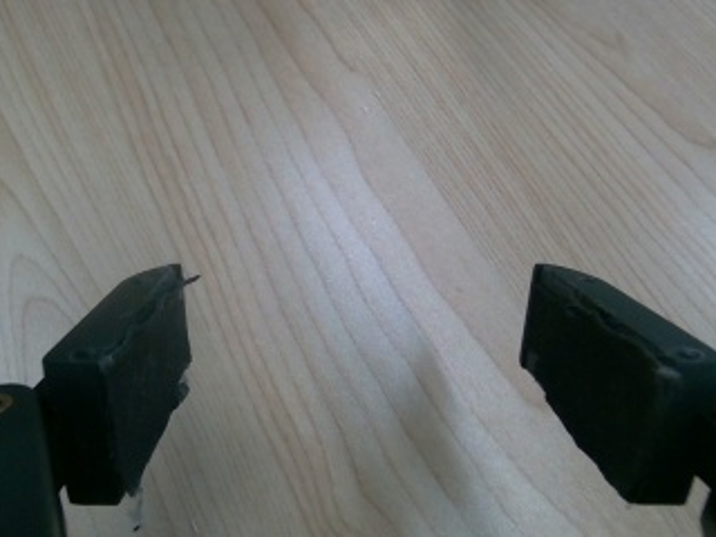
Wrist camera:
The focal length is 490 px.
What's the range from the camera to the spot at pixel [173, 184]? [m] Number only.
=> 0.157
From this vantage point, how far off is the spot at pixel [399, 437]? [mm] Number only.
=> 139
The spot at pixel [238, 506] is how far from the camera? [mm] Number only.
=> 129
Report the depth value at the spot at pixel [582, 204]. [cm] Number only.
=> 16.8
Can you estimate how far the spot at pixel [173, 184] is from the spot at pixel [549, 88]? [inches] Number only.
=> 5.4
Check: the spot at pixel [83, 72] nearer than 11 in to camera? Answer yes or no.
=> yes
